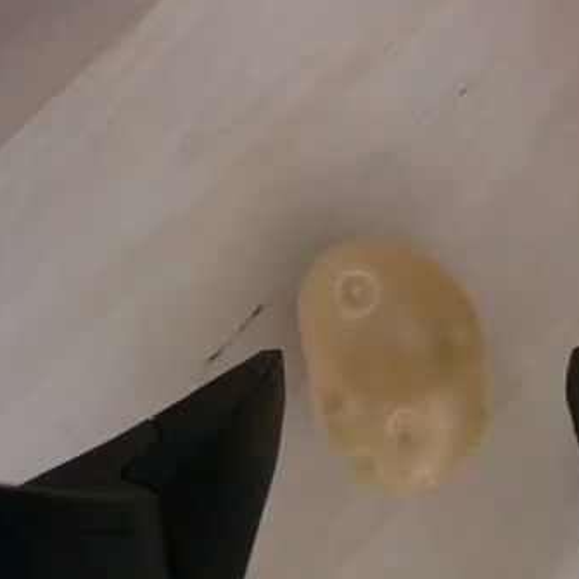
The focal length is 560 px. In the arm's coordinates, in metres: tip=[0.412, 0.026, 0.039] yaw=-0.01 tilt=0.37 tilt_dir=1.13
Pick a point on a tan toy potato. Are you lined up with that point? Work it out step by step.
Tan toy potato: at (388, 322)
Where the gripper would land: (405, 366)
Offset right in the picture ≈ -0.003 m
Offset up in the picture ≈ 0.009 m
Picture right, in the arm's axes = (cos(yaw), sin(yaw)) = (cos(-0.01), sin(-0.01)) = (1.000, -0.010)
Picture up, in the arm's axes = (-sin(yaw), cos(yaw)) = (0.010, 1.000)
Move = offset right · picture right + offset up · picture up = -0.003 · (1.000, -0.010) + 0.009 · (0.010, 1.000) = (-0.003, 0.009) m
Goal = tip + move = (0.412, 0.026) + (-0.003, 0.009) = (0.409, 0.035) m
Length of the move = √((-0.003)² + 0.009²) = 0.009 m
Lined up (within 0.02 m)? 0.009 < 0.02, so yes
